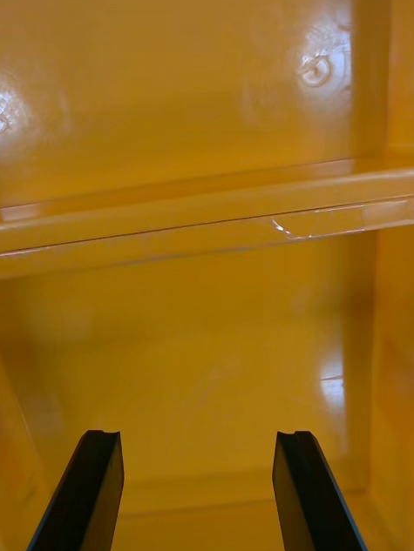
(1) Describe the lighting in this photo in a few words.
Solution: Indoor light with bright glare spots
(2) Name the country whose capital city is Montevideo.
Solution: Montevideo is the capital of Uruguay.
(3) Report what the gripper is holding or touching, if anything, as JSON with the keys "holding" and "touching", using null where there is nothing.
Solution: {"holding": null, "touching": null}
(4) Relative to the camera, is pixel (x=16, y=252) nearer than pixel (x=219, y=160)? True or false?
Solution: True.
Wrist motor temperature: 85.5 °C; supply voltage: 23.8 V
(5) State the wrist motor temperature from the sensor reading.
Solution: The wrist motor temperature is 85.5 °C.
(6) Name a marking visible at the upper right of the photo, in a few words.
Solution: A small circular moulded mark
